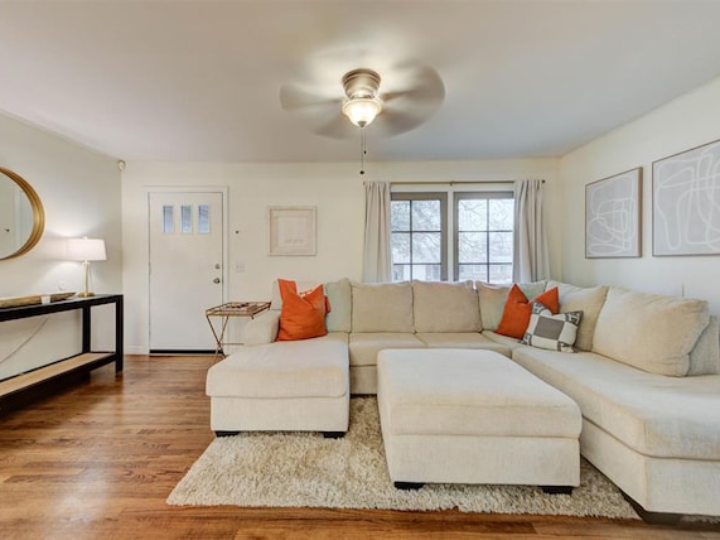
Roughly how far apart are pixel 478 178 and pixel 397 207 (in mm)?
1017

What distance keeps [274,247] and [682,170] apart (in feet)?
12.1

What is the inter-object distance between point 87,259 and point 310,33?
2.94 meters

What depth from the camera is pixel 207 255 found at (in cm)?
363

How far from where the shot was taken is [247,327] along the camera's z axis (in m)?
2.51

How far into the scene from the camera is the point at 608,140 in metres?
2.95

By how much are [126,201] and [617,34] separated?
4.68 meters

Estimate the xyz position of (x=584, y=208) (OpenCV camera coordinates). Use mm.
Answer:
(2381, -648, 3301)

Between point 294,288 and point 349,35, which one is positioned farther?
point 294,288

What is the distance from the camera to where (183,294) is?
3615 mm

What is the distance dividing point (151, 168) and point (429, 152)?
131 inches

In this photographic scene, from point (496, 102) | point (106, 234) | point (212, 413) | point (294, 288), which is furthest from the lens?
point (106, 234)

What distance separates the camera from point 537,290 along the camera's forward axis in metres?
3.05

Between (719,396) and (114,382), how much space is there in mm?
4298

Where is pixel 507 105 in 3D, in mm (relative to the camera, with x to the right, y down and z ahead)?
(1132, -1268, 2370)

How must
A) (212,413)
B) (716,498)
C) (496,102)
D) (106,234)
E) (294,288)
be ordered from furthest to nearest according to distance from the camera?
(106,234) > (294,288) > (496,102) > (212,413) > (716,498)

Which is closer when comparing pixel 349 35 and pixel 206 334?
pixel 349 35

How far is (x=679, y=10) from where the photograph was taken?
4.93 ft

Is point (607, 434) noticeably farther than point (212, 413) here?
No

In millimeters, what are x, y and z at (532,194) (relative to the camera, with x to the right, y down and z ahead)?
(2001, -870, 3585)

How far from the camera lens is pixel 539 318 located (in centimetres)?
256

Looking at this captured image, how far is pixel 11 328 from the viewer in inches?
96.4

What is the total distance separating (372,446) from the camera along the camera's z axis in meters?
1.84
